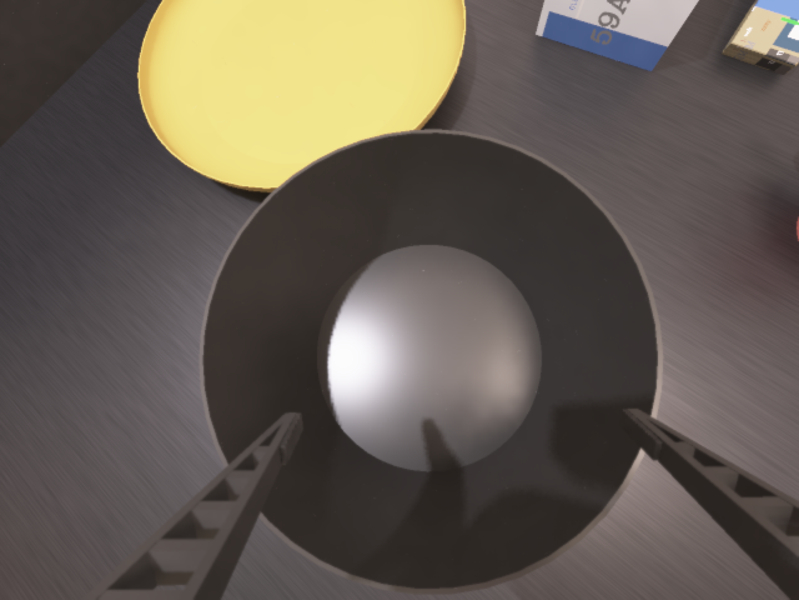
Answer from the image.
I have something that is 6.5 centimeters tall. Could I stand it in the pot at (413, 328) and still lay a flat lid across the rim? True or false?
true
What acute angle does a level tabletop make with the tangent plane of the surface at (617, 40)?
about 90°
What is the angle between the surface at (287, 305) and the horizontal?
about 78°
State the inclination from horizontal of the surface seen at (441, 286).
about 0°
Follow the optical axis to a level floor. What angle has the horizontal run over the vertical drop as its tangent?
about 15°
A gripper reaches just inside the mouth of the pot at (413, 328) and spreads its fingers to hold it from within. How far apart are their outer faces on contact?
about 18.3 centimeters
